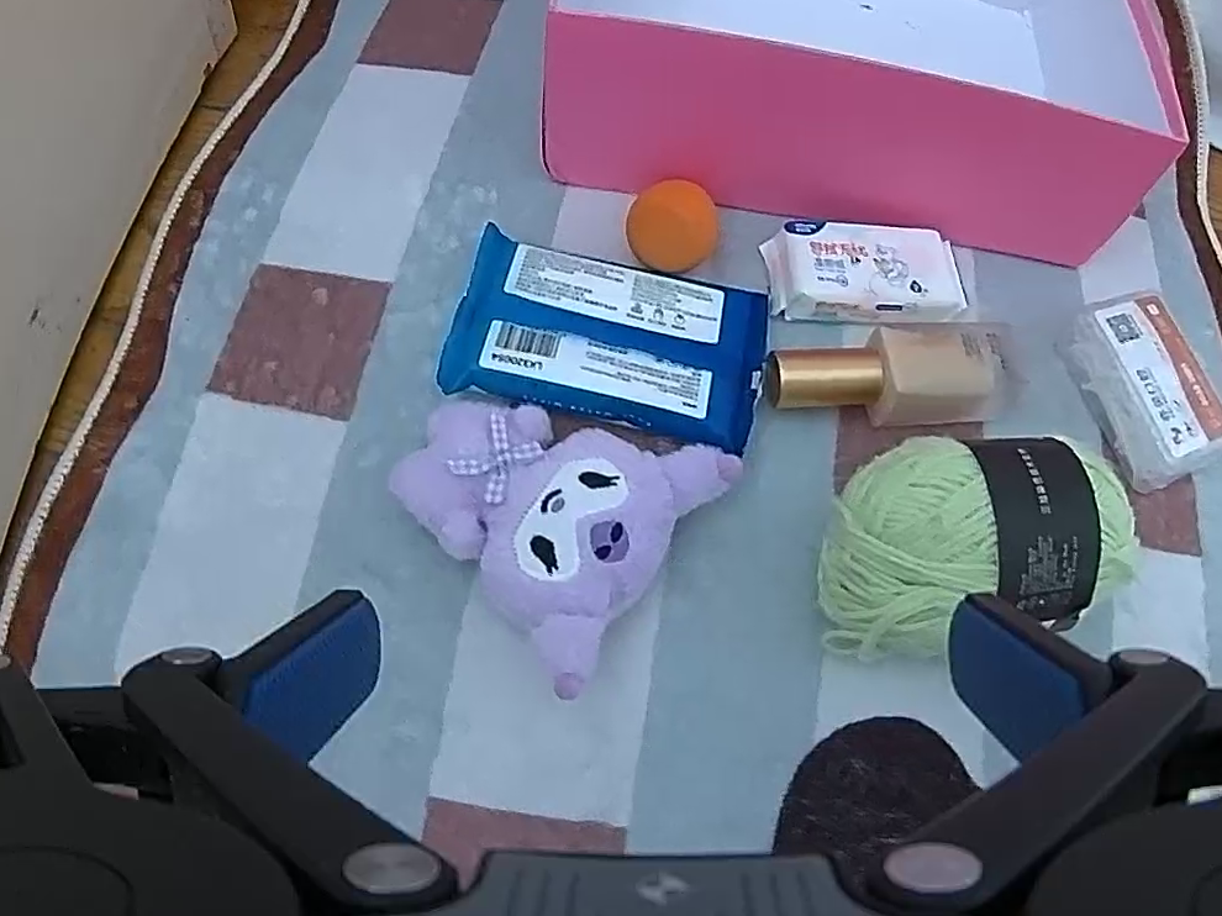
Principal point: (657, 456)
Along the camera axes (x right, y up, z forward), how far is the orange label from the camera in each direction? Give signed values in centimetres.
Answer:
(22.3, -0.1, 37.3)
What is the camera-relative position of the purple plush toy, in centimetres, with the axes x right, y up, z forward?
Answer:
(-2.7, -4.5, 28.8)
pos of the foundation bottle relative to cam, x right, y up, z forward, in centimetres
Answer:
(9.3, 0.7, 36.2)
